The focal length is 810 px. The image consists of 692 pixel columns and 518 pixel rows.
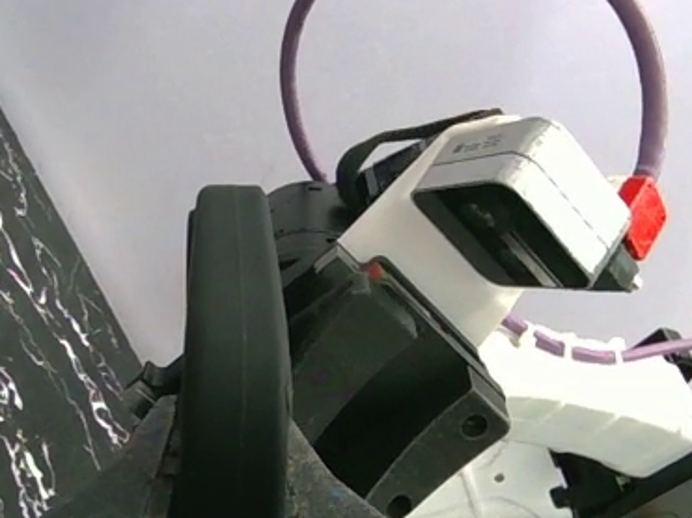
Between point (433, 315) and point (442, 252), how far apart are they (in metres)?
0.019

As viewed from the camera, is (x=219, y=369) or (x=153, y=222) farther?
(x=153, y=222)

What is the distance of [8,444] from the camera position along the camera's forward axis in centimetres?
54.4

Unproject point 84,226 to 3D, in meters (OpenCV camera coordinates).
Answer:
(-0.266, -0.034, 0.799)

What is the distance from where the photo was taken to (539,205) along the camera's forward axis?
0.704 feet

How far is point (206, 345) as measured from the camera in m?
0.096

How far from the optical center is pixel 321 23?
0.758 meters

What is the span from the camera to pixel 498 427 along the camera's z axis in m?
0.242

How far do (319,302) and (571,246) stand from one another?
0.219 feet

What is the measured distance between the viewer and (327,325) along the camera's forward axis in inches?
8.58

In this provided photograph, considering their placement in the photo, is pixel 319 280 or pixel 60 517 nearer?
pixel 60 517

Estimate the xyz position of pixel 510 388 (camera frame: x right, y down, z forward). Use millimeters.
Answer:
(79, 64, 405)

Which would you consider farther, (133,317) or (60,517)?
(133,317)

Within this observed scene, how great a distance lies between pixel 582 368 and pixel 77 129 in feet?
1.824

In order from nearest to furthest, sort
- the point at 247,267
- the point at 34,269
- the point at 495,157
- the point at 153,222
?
the point at 247,267 → the point at 495,157 → the point at 34,269 → the point at 153,222

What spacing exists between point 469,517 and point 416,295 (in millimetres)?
344

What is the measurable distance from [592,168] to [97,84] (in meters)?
0.655

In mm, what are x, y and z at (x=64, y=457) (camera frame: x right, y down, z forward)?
(-221, 156, 603)

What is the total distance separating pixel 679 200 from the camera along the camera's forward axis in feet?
2.545

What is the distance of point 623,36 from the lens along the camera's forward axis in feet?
2.446

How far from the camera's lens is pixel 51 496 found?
1.858 feet

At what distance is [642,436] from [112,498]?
1.411 feet

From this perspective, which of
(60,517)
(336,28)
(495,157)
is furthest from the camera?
(336,28)
